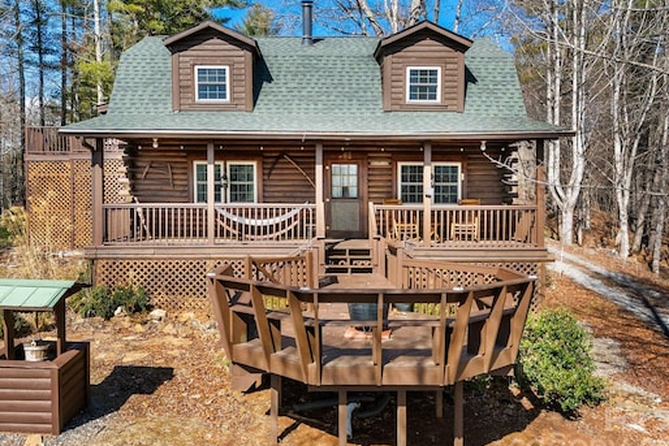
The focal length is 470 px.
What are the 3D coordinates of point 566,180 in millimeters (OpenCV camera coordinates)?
(11713, -2188, 24005)

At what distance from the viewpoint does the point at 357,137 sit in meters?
10.3

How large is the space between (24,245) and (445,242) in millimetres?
9270

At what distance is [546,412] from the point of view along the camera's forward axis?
623 centimetres

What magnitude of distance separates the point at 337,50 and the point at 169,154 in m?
5.67

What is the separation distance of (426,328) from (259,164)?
787 cm

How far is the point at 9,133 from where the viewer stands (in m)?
25.2

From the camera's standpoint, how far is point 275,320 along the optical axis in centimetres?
470

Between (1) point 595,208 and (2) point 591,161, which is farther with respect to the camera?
(1) point 595,208

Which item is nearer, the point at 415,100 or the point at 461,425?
the point at 461,425

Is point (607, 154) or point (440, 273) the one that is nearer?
point (440, 273)

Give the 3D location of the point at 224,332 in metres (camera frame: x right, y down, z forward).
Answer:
(-1.13, 1.12, 4.86)

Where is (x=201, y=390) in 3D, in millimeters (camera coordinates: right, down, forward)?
(-1801, 2258, 6391)

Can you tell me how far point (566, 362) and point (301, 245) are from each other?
566 centimetres

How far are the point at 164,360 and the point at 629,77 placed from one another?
67.5 ft

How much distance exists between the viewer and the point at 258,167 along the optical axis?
495 inches

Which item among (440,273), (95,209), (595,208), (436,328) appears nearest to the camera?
(436,328)

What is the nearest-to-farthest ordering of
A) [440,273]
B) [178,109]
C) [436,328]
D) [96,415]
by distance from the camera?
[436,328]
[96,415]
[440,273]
[178,109]

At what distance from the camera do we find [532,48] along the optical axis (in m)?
20.7

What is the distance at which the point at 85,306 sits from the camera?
9094 millimetres

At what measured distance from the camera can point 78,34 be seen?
89.4 ft

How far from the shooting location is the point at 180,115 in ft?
37.7

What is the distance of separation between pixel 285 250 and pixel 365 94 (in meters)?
4.94
